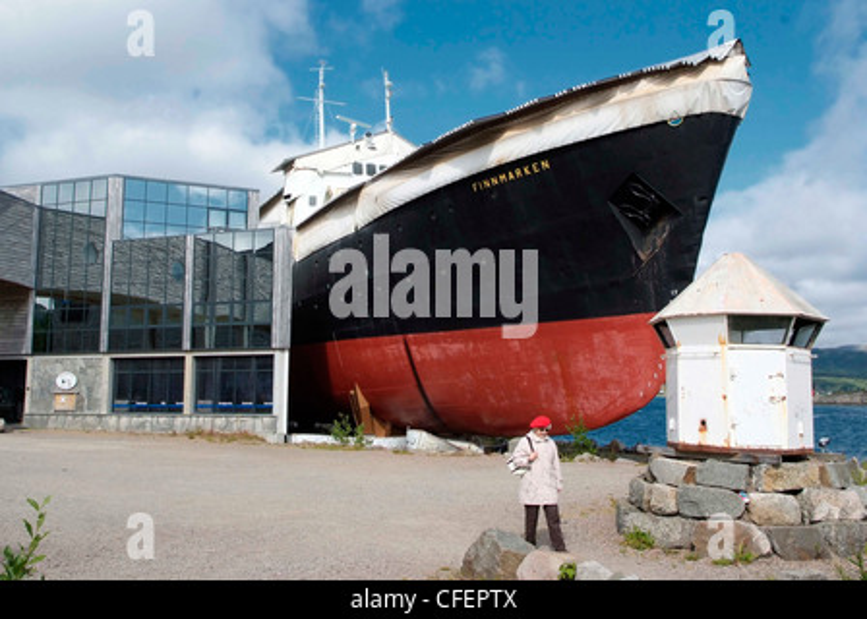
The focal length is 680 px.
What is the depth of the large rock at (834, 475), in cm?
735.2
